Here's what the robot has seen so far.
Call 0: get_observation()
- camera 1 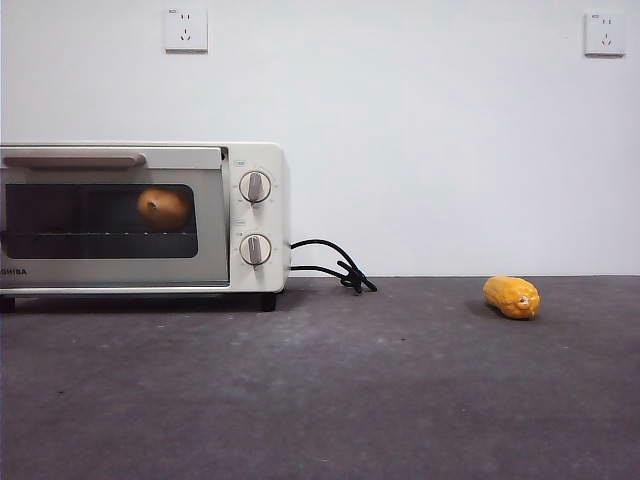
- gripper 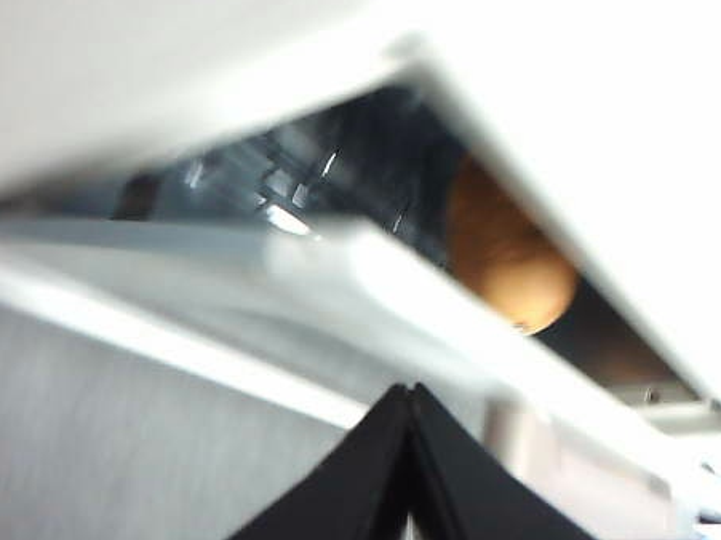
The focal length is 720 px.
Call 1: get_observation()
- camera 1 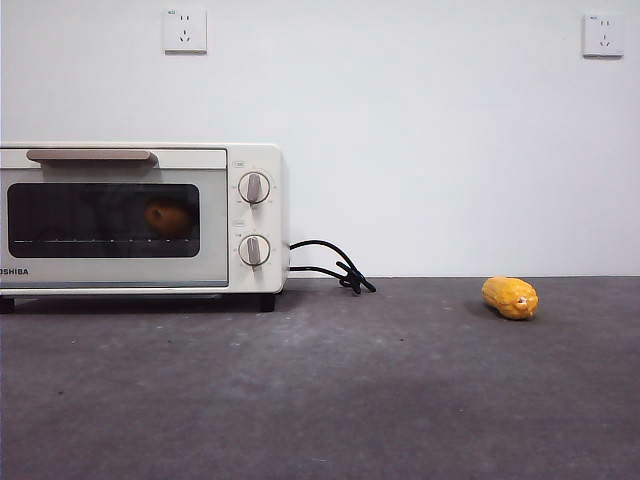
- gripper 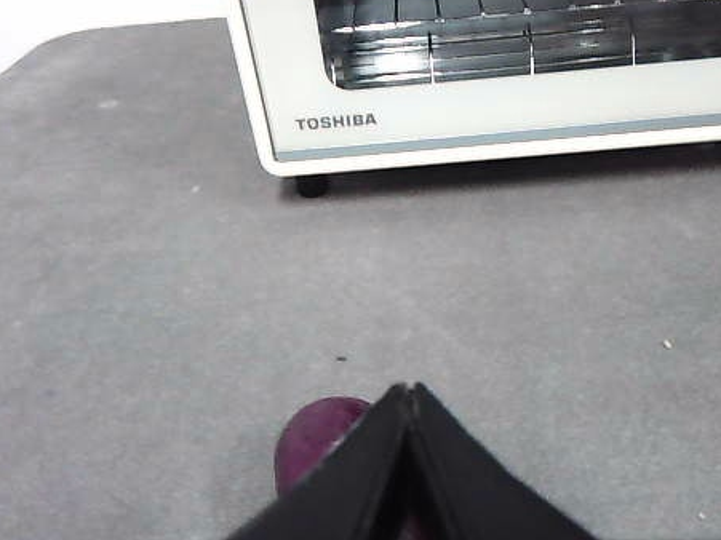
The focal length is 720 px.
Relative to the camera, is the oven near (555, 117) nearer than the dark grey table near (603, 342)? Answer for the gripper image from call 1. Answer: No.
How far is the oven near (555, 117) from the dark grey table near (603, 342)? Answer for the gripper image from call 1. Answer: 0.131 m.
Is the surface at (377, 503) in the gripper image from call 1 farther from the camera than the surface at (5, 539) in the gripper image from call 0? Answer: No.
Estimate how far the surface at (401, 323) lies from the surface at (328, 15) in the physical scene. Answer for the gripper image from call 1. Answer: 0.150 m.
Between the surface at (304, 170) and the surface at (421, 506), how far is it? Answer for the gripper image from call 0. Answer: 0.278 m.
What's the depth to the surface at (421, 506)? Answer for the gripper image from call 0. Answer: 0.106 m.
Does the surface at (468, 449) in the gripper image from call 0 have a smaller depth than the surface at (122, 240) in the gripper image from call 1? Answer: Yes.
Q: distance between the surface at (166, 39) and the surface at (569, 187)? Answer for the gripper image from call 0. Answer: 0.094 m.
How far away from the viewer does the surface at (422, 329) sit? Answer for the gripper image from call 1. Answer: 0.316 m.
